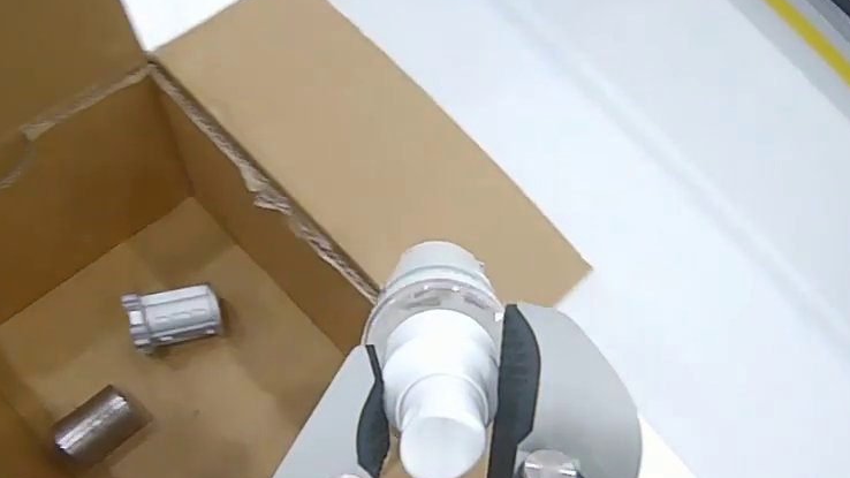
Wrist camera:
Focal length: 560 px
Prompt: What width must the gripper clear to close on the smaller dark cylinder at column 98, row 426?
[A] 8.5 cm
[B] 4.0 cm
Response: B

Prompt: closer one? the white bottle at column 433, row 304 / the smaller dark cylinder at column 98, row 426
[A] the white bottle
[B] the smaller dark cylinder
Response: A

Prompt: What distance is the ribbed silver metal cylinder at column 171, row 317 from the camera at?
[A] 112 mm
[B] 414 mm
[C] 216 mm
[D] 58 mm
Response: B

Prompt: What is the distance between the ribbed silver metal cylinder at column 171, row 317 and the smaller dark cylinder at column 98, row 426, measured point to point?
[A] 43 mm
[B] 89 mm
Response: B

